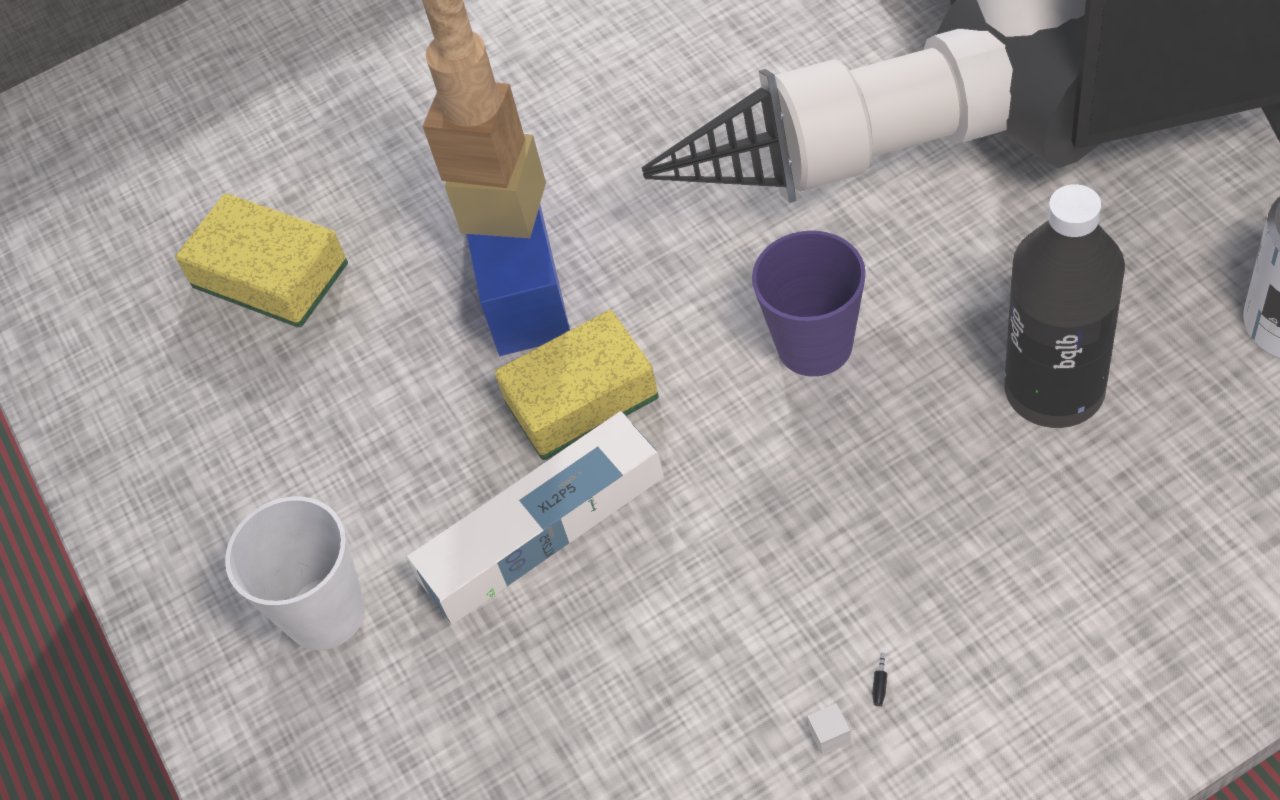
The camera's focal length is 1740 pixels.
Between the plug at x=879, y=683 and the cup at x=810, y=290, the distance is 0.30 metres.
The camera's distance to the spot at pixel x=1235, y=274 comes out to 1.23 metres.
In the depth comparison of the cup at x=810, y=290 and the bottle at x=1063, y=313, the closer one is the bottle.
The plug at x=879, y=683 is at a depth of 1.09 metres.
Going straight from the bottle at x=1063, y=313 to the box at x=536, y=517 covers 0.37 metres.
